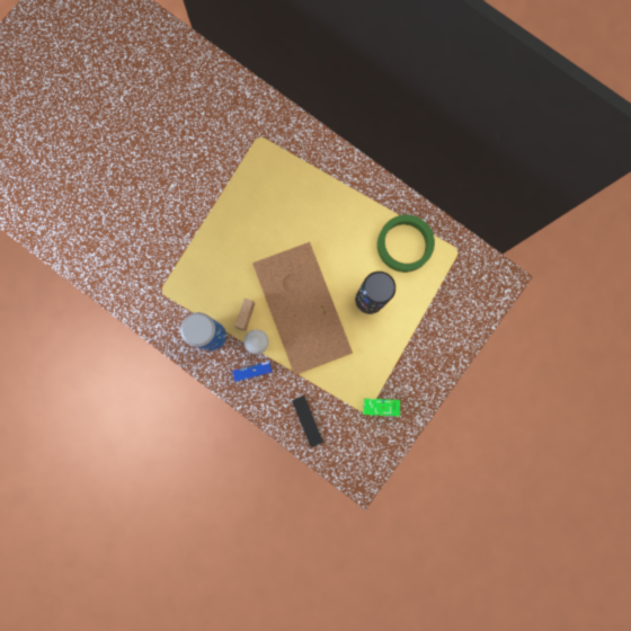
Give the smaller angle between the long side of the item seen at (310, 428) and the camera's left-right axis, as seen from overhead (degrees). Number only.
67
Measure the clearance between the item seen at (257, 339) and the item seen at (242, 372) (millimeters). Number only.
17
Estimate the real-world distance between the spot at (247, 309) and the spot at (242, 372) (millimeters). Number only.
110
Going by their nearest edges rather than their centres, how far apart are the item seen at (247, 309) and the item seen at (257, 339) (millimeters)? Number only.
7
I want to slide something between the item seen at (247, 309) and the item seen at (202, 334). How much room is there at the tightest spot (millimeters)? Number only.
20
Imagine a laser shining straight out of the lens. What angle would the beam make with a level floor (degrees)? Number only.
83
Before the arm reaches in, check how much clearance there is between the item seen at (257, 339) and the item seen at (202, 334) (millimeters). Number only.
33
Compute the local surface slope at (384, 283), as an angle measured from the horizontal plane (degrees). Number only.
1
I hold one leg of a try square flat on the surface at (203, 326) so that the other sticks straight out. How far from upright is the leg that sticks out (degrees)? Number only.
0
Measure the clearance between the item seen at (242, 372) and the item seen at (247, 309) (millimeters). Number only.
62
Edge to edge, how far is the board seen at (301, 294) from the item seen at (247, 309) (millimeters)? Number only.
20
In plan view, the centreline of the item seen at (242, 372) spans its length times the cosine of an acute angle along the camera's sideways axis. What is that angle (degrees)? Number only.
15
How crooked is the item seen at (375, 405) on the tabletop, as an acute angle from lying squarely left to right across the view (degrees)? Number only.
3
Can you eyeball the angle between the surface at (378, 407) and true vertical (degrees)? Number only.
90
